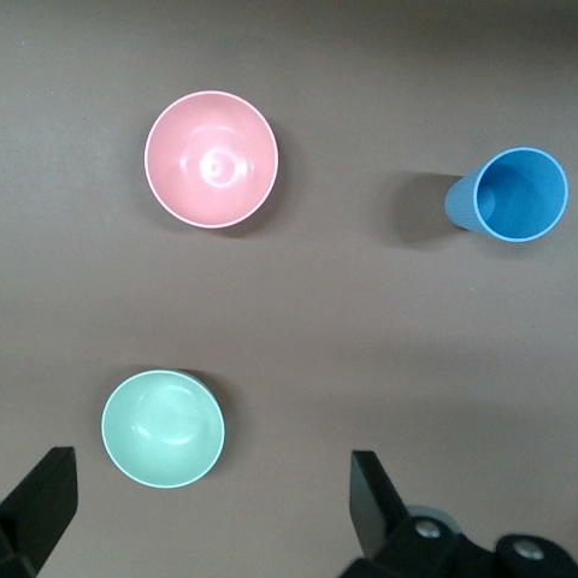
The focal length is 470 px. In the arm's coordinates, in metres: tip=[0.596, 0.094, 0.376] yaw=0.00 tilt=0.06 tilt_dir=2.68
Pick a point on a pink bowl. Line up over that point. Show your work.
Pink bowl: at (212, 147)
Spot straight below the gripper: (253, 312)
Gap right in the image ≈ -0.042 m
Gap up in the image ≈ 0.185 m
Image right, in the arm's axes = (cos(yaw), sin(yaw)) = (cos(0.00), sin(0.00)) = (1.000, 0.000)
Image up, in the arm's axes = (-sin(yaw), cos(yaw)) = (0.000, 1.000)
Move = gap right × image right + gap up × image up = -0.042 × (1.000, 0.000) + 0.185 × (0.000, 1.000) = (-0.042, 0.185) m
Target = tip + move = (0.596, 0.094) + (-0.042, 0.185) = (0.554, 0.279) m
Length of the move = √((-0.042)² + 0.185²) = 0.190 m
Lined up already (within 0.02 m)? 0.190 ≥ 0.02, so no
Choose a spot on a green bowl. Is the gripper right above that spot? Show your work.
Green bowl: at (161, 420)
Spot straight below the gripper: (253, 312)
Gap right in the image ≈ -0.111 m
Gap up in the image ≈ -0.129 m
Image right, in the arm's axes = (cos(yaw), sin(yaw)) = (cos(0.00), sin(0.00)) = (1.000, 0.000)
Image up, in the arm's axes = (-sin(yaw), cos(yaw)) = (0.000, 1.000)
Move = gap right × image right + gap up × image up = -0.111 × (1.000, 0.000) + (-0.129) × (0.000, 1.000) = (-0.111, -0.129) m
Target = tip + move = (0.596, 0.094) + (-0.111, -0.129) = (0.485, -0.035) m
Length of the move = √((-0.111)² + (-0.129)²) = 0.170 m
Lined up (within 0.02 m)? 0.170 ≥ 0.02, so no
